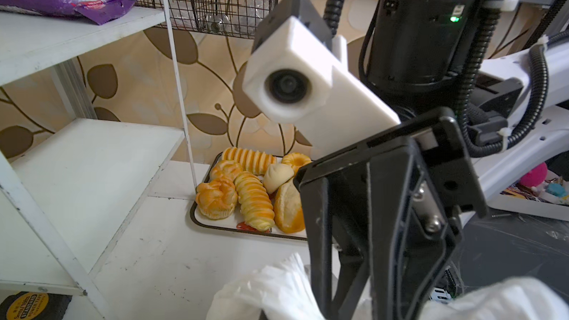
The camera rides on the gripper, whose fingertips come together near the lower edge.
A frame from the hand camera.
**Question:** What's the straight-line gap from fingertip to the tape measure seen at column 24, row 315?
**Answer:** 16.2 in.

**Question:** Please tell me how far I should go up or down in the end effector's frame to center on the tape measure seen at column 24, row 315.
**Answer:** 7.8 in down.

